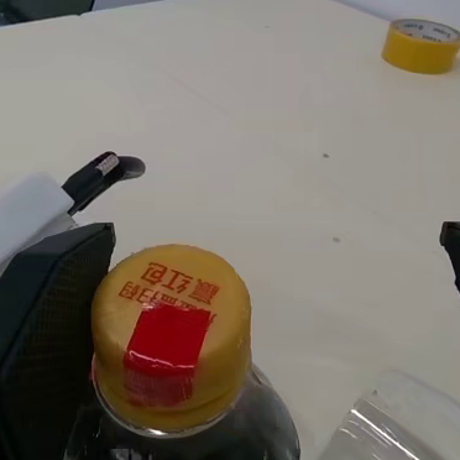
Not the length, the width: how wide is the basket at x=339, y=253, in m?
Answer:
No basket in view, so I can't say.
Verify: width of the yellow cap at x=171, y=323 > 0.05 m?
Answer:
No.
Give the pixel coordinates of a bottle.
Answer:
x=173, y=401
